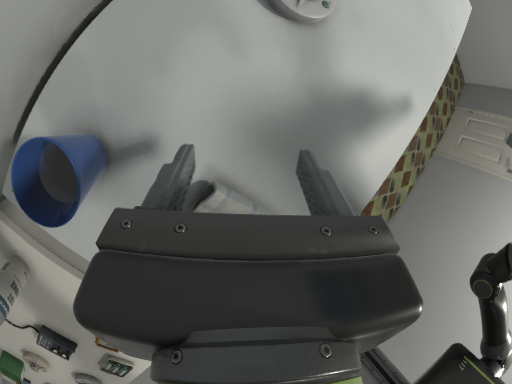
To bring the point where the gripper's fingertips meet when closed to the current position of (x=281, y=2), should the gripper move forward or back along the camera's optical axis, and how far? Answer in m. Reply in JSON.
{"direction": "forward", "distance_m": 0.030}

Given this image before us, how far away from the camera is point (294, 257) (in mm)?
66

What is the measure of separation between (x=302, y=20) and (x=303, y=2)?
0.088 feet

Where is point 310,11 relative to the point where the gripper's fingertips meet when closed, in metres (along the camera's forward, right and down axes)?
(0.040, 0.074, -0.197)

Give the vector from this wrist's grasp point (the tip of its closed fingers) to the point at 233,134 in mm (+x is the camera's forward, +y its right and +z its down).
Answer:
(92, -20, -43)

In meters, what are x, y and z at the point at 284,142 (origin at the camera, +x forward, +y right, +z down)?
(0.279, 0.037, -0.064)

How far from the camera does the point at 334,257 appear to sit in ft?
0.22

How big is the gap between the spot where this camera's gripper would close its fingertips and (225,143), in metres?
0.10

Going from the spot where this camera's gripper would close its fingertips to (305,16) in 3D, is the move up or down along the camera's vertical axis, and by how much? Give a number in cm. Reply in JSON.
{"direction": "up", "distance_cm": 18.9}

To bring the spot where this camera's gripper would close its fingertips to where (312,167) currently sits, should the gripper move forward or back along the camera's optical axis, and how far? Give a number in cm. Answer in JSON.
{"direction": "back", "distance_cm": 2.3}

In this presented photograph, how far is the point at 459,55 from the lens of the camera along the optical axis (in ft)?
5.28

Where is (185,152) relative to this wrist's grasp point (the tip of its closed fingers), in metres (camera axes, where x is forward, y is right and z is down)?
(-0.021, -0.040, -0.001)

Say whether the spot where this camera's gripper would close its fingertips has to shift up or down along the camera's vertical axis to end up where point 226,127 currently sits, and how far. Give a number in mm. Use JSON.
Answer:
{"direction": "up", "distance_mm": 50}

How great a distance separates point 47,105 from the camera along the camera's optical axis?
0.16 meters

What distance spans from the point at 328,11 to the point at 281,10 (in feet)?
0.21

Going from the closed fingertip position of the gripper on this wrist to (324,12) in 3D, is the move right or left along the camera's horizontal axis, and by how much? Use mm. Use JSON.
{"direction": "right", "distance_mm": 95}

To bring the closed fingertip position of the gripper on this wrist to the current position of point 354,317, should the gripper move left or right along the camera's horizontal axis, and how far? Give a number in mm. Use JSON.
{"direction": "right", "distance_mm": 33}

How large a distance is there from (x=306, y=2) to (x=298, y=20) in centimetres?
2.8

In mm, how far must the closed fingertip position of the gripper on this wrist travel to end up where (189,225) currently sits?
98

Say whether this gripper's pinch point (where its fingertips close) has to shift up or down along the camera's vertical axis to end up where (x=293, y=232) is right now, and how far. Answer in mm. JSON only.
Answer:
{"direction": "down", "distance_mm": 39}
